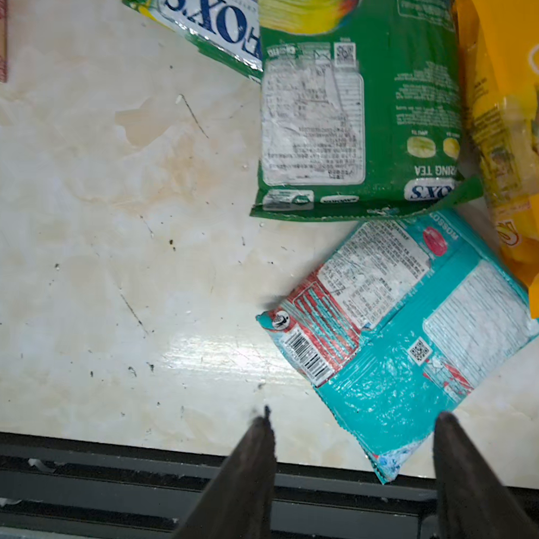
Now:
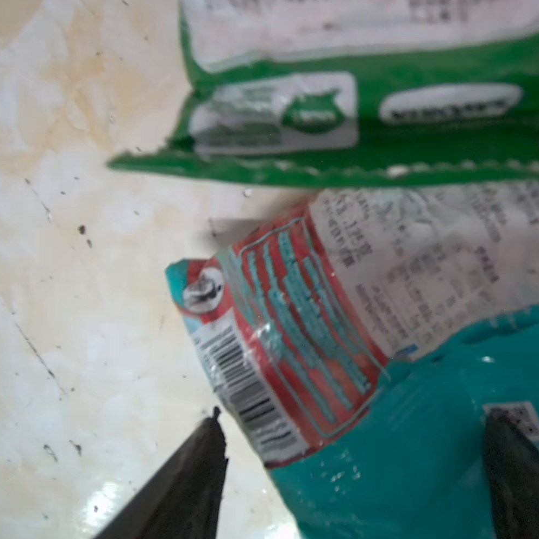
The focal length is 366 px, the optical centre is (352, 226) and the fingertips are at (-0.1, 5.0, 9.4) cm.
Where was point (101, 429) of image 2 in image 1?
[168, 353]
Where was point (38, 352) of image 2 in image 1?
[133, 310]
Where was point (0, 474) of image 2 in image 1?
[93, 390]
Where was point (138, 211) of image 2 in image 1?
[204, 232]
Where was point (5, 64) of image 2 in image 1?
[137, 158]
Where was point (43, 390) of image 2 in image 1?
[133, 333]
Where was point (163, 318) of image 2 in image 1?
[212, 287]
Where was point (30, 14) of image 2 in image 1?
[155, 137]
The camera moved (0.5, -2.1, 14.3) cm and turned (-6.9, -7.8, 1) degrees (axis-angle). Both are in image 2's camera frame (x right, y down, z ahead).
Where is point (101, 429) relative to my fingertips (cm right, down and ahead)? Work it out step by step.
Match in image 1: (168, 353)
Lens distortion: small
Without the rotation = (168, 353) rotated by (6.9, 7.8, -1) degrees = (233, 302)
Parallax in x = 233 - 101 = 132 px
Pixels from centre = 233 - 352 = -119 px
Depth = (focal length * move right - pixels from centre * move ahead) / parallax = (366 * 0.5 - (-119) * 14.3) / 132 = (183 - (-1701.7)) / 132 = 1884.7 / 132 = 14.3 cm
Right of the camera: about -9.8 cm
Down from the camera: about 7.5 cm
From the fingertips = (right, down, depth) - fingertips = (-9.8, 7.5, 14.3) - (-0.1, 5.0, 9.4) = (-9.7, 2.5, 4.9) cm
Is that point where the fingertips would close? no
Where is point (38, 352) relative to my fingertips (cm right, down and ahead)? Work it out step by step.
Match in image 1: (133, 310)
Lens distortion: small
Without the rotation = (133, 310) rotated by (6.9, 7.8, -1) degrees = (200, 264)
Parallax in x = 200 - 38 = 162 px
Pixels from centre = 200 - 352 = -152 px
Depth = (focal length * move right - pixels from centre * move ahead) / parallax = (366 * 0.5 - (-152) * 14.3) / 162 = (183 - (-2173.6)) / 162 = 2356.6 / 162 = 14.5 cm
Right of the camera: about -12.4 cm
Down from the camera: about 4.7 cm
From the fingertips = (right, down, depth) - fingertips = (-12.4, 4.7, 14.5) - (-0.1, 5.0, 9.4) = (-12.3, -0.3, 5.1) cm
Is that point where the fingertips would close? no
